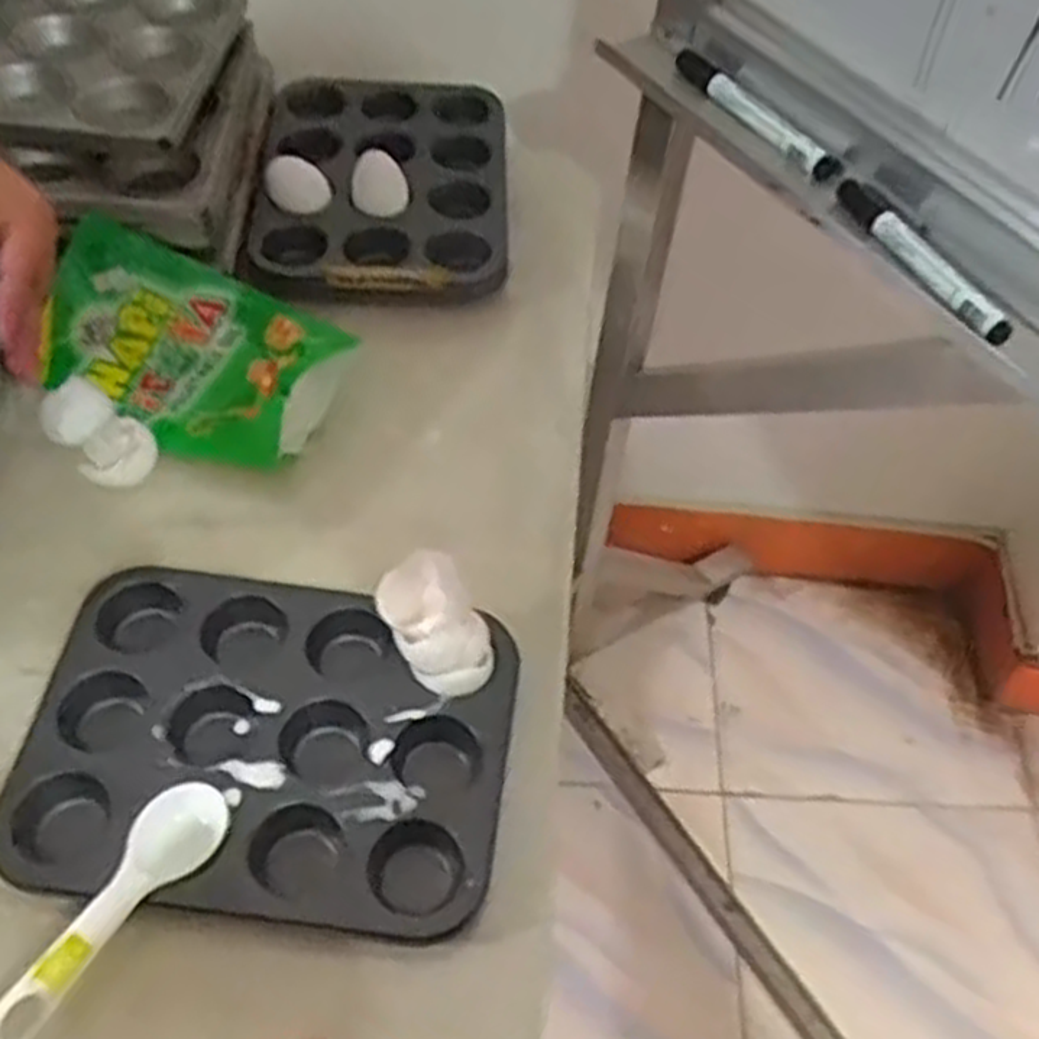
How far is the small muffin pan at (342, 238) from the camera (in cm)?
87.4
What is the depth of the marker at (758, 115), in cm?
69.6
